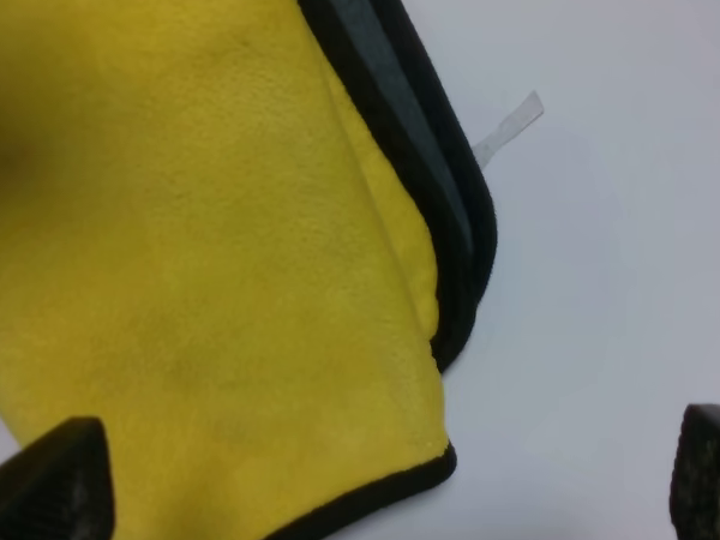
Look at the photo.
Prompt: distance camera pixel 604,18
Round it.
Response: 10 inches

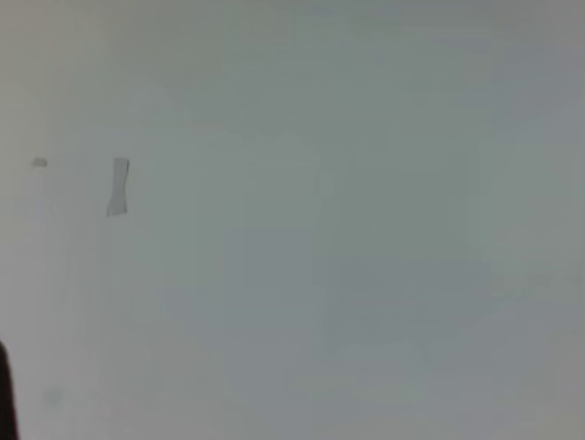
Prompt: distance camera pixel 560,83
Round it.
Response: 20 inches

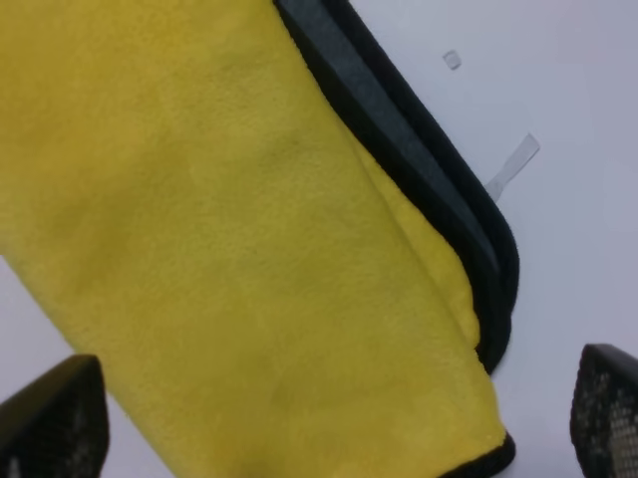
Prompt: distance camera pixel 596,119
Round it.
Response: 10 inches

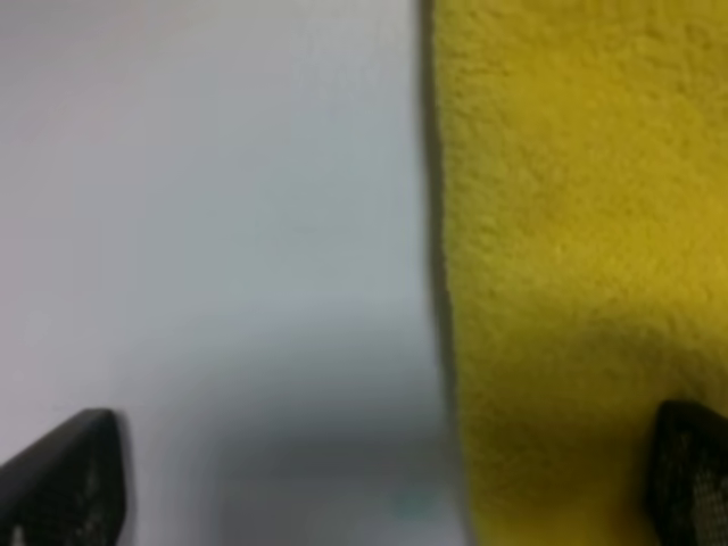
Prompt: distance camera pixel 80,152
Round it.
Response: 4 inches

